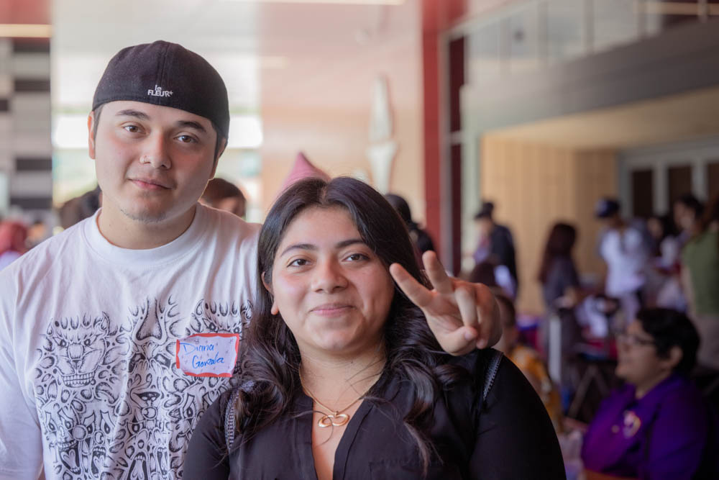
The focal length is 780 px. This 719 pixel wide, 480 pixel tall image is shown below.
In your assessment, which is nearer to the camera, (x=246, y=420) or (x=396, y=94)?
(x=246, y=420)

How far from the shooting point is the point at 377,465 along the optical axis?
1.20m

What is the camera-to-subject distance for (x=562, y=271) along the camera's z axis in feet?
20.5

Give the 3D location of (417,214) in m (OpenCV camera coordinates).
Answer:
(0.80, -0.36, 10.79)

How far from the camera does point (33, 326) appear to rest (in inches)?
55.1

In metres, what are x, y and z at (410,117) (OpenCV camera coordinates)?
(0.68, -1.63, 10.43)

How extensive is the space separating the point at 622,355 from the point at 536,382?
40 centimetres

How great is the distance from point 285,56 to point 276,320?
9.60 metres

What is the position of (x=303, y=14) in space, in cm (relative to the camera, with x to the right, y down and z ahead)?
(-59, -234, 813)

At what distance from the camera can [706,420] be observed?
2.69 metres

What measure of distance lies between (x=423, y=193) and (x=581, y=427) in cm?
586

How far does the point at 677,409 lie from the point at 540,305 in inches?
402

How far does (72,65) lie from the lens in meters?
10.7

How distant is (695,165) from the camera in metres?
10.9

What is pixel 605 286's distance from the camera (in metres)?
9.82

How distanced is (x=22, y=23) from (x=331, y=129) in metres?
8.70

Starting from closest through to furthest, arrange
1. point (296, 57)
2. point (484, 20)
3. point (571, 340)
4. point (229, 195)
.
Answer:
point (229, 195) < point (571, 340) < point (484, 20) < point (296, 57)

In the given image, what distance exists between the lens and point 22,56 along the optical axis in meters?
8.36

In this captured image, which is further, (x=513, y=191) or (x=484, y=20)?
(x=513, y=191)

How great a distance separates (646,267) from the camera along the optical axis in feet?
26.0

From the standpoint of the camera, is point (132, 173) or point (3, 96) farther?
point (3, 96)

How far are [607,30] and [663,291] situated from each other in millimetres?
2664

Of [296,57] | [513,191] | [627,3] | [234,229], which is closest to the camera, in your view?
[234,229]
